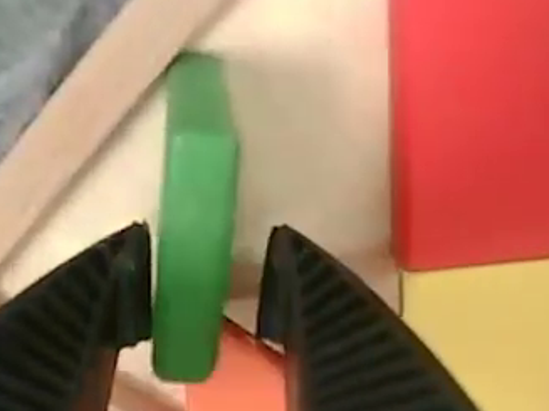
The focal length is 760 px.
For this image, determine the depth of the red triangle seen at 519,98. The red triangle seen at 519,98 sits about 122 mm away.
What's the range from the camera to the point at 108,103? It's about 116 mm away.
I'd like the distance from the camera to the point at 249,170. 129 mm from the camera.
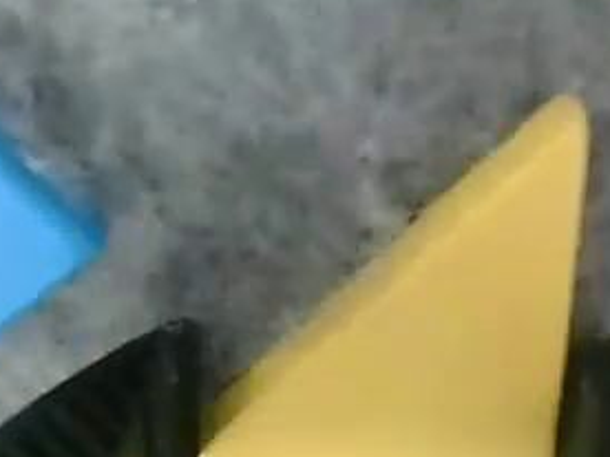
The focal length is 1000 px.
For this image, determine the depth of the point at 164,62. The point at 164,62 sits about 102 mm away.
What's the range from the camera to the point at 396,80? It's about 104 mm away.
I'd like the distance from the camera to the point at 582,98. 105 mm from the camera.
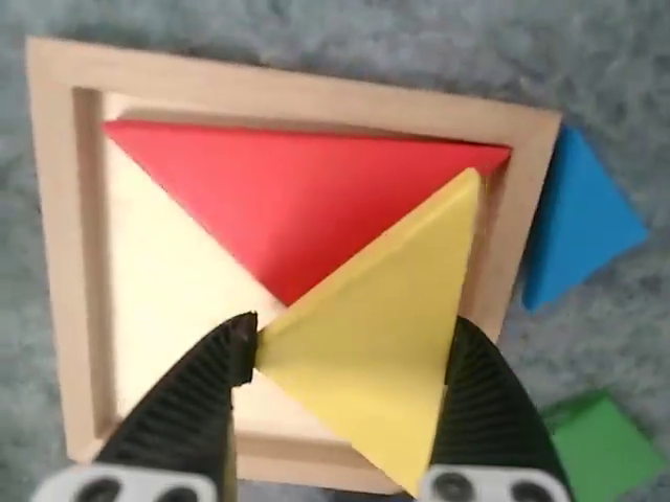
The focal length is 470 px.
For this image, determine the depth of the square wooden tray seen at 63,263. The square wooden tray seen at 63,263 sits about 128 mm away.
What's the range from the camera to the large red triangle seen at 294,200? It's about 117 mm away.
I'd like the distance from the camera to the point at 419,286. 104 mm from the camera.
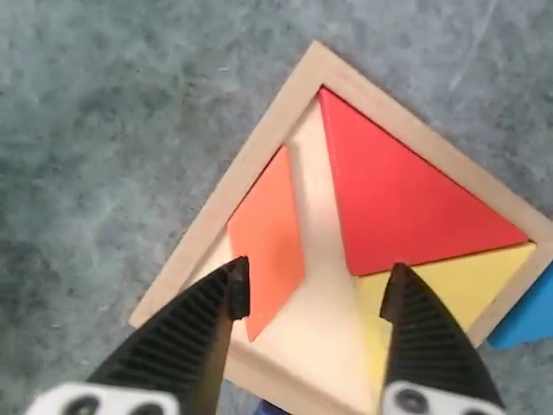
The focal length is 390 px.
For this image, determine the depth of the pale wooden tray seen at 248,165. The pale wooden tray seen at 248,165 sits about 139 mm away.
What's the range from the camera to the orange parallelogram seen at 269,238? It's about 146 mm away.
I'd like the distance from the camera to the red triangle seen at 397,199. 142 mm from the camera.
